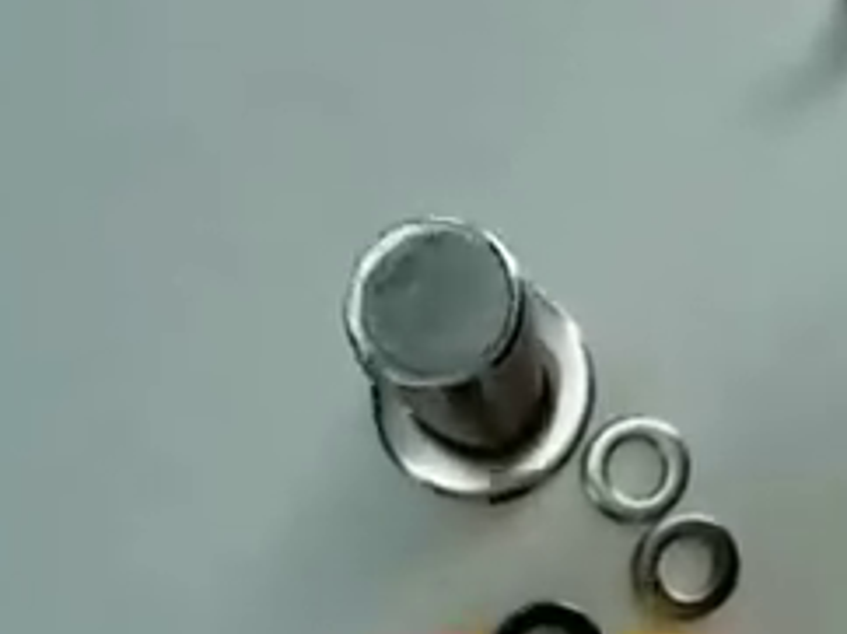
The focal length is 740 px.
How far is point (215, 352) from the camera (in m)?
0.142
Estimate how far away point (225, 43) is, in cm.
16.2
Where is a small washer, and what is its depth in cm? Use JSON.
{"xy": [635, 509], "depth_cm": 13.0}
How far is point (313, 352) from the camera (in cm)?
14.1
